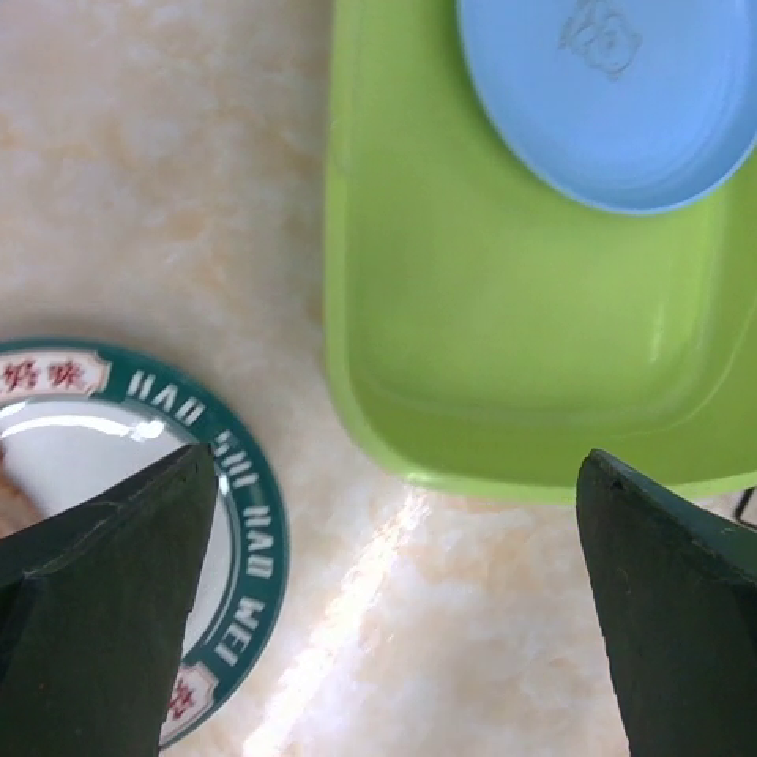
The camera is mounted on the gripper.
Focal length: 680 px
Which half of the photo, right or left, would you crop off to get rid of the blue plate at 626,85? right
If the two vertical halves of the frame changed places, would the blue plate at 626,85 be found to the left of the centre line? yes
